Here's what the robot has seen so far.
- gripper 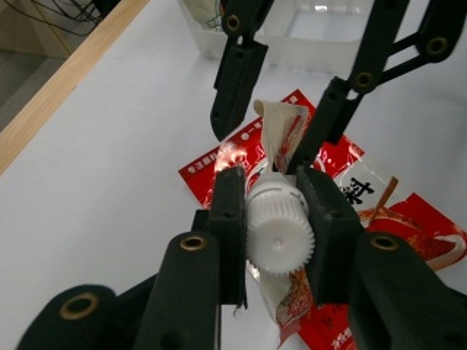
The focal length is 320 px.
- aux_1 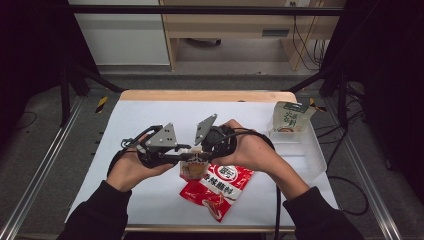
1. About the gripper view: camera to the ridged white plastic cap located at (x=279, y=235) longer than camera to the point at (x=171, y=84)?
No
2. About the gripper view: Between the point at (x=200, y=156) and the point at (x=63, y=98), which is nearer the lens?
point at (x=200, y=156)
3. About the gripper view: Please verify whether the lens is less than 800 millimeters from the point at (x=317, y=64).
Yes
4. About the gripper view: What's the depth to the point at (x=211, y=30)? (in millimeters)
413
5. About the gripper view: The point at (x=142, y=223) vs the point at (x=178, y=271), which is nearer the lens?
point at (x=178, y=271)
